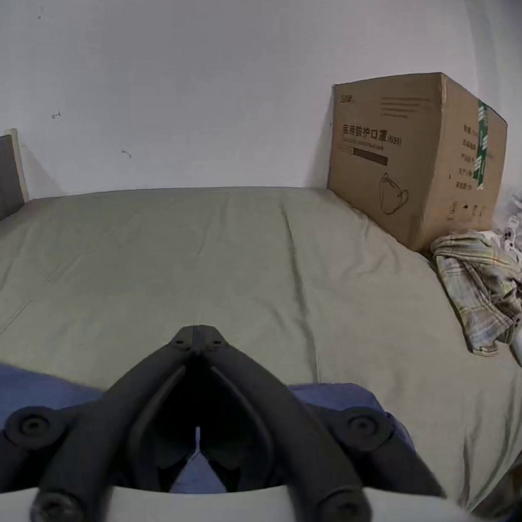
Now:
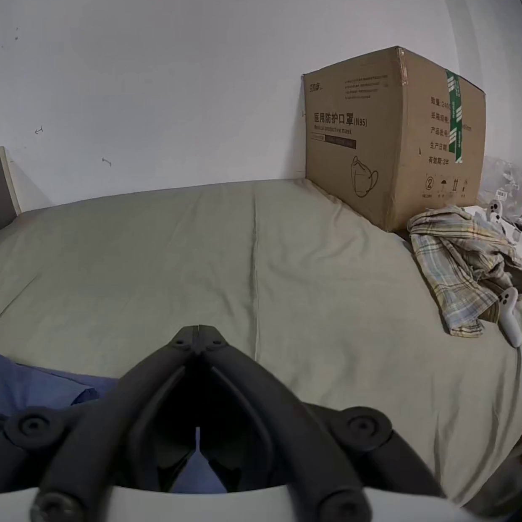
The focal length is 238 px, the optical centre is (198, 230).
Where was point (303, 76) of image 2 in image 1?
[335, 86]
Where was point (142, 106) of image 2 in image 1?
[170, 99]
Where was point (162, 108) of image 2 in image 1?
[191, 104]
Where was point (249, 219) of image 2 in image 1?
[282, 228]
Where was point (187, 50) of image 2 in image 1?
[221, 46]
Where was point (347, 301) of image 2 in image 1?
[387, 319]
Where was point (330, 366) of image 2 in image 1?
[381, 383]
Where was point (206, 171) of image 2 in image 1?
[230, 173]
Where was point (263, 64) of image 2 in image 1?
[297, 70]
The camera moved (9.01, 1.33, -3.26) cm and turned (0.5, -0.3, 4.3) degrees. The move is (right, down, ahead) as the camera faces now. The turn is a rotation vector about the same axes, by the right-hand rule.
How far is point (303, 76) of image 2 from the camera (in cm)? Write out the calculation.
In image 1: (335, 86)
Lens distortion: too large to triangulate
Estimated depth: about 85.8 cm
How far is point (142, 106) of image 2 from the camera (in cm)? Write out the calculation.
In image 1: (170, 99)
Lens distortion: too large to triangulate
Estimated depth: about 91.4 cm
